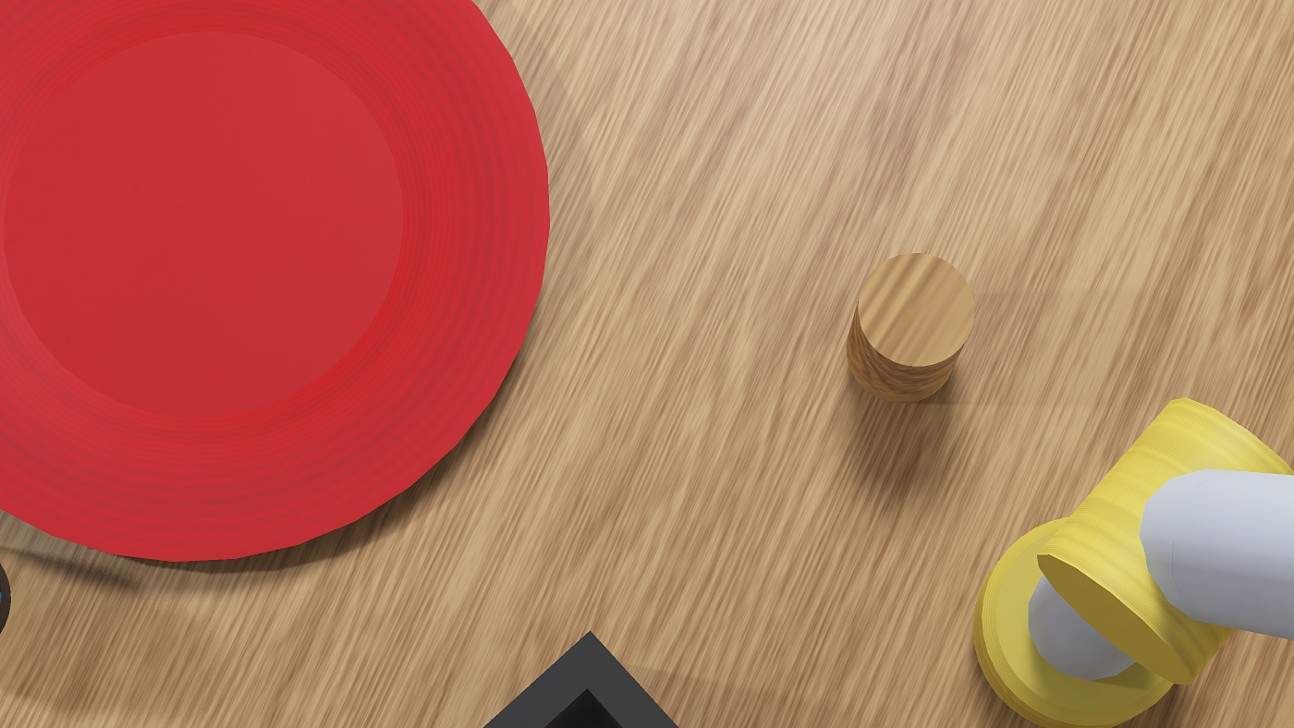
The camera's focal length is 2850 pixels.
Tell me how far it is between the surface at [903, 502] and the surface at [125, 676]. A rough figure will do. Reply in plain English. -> Straight line: 27 centimetres.
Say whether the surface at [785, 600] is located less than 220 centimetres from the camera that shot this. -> Yes.
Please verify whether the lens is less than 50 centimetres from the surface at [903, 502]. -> No.
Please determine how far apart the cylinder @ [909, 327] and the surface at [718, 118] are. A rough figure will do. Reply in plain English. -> Around 12 centimetres.
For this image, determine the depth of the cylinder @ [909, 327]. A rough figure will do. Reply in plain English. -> About 92 centimetres.
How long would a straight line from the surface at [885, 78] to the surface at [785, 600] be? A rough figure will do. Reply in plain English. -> Roughly 19 centimetres in a straight line.
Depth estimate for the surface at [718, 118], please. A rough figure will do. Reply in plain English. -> Depth: 99 centimetres.
